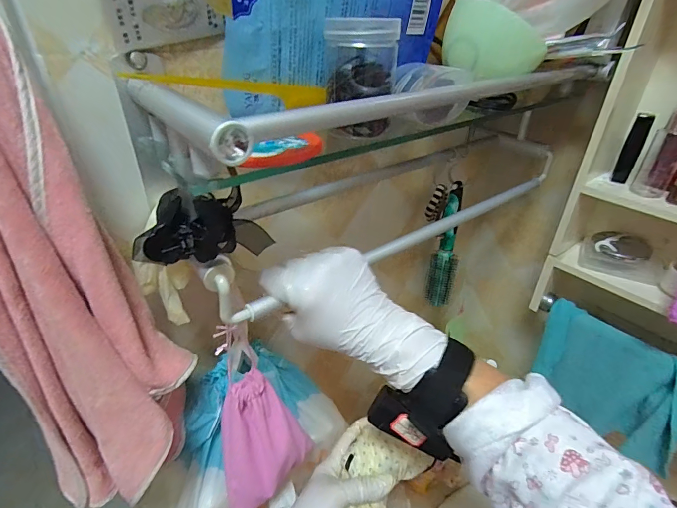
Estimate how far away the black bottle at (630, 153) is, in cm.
45.4
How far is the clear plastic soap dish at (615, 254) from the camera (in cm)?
50.9
